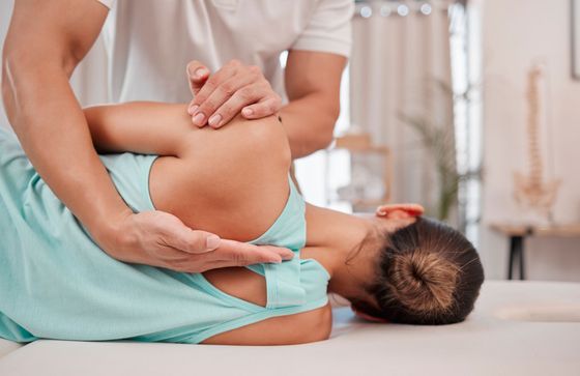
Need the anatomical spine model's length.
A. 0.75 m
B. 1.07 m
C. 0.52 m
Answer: A.
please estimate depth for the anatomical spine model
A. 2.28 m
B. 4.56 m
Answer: B.
